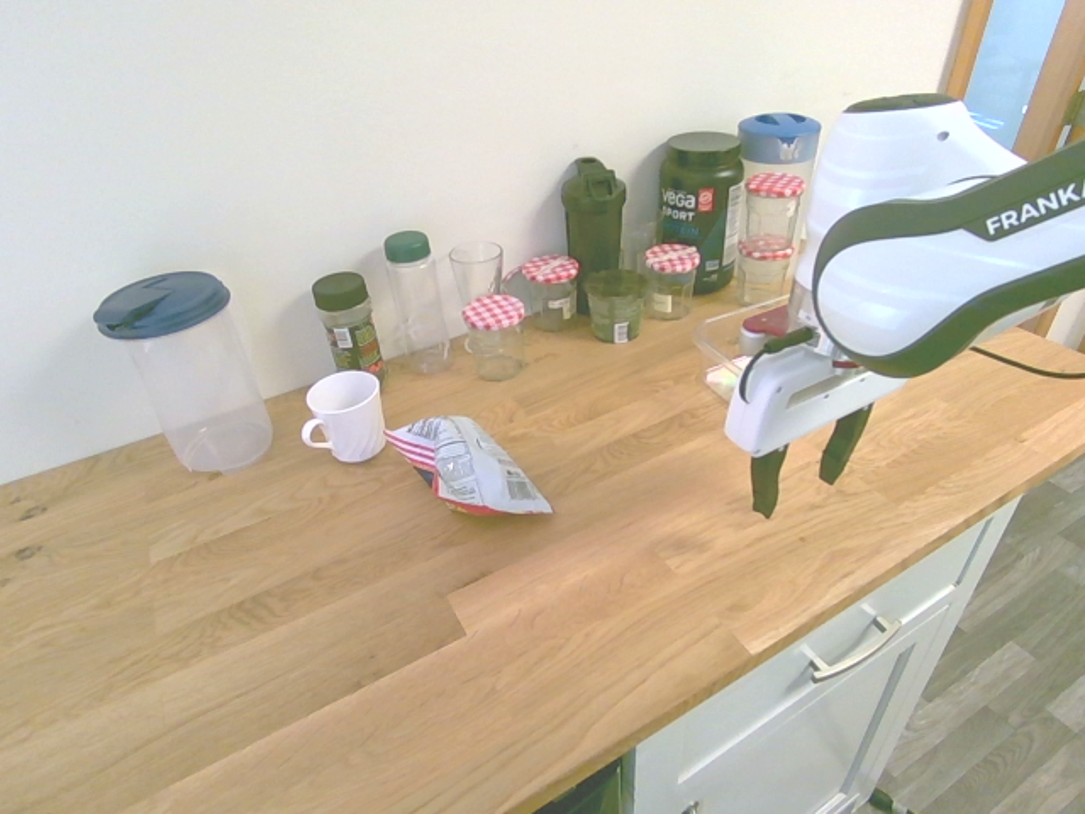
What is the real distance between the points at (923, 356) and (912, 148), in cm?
14.9
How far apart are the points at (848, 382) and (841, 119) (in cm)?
20.4
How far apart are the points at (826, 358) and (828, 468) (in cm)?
17.2
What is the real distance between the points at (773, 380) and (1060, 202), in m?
0.221
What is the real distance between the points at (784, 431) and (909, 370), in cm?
16.0
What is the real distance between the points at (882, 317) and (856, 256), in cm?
3.6
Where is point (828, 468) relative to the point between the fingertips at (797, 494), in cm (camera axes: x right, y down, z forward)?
3.4, -2.3, 1.1
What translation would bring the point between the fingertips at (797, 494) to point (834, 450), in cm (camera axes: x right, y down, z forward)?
3.4, -4.2, -0.3
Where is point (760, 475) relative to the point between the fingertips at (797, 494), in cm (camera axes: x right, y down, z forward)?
-5.0, -2.2, -4.5
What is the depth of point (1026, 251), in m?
0.310
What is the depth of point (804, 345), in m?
0.518
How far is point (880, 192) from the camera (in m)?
0.437
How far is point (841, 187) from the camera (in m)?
0.451
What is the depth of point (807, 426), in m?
0.548
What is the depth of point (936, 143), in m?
0.415
